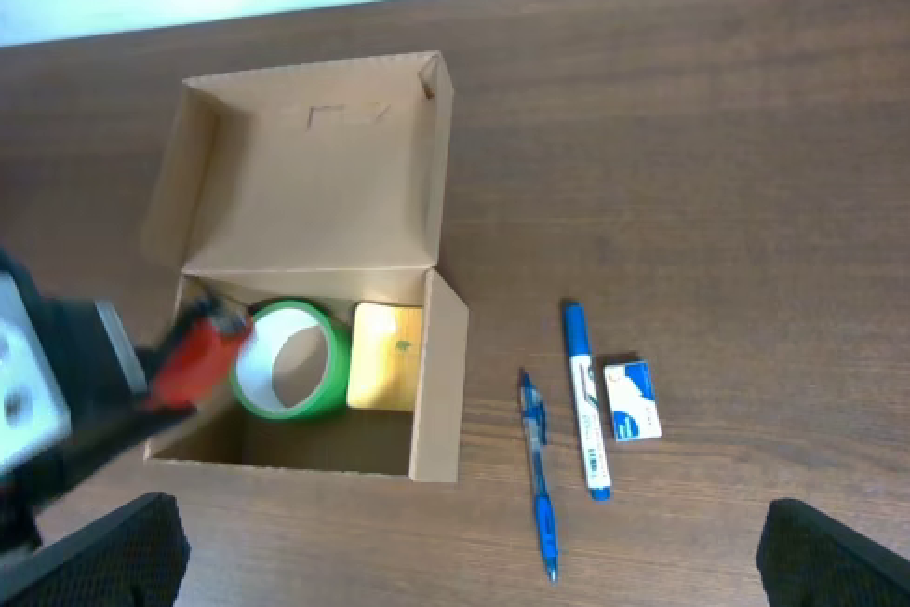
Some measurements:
Between the blue cap at column 574, row 313 and the green tape roll at column 287, row 377, the one farther from the gripper's fingertips is the green tape roll.
The horizontal direction the green tape roll at column 287, row 377 must move in the image to reach the pen at column 527, row 395 is right.
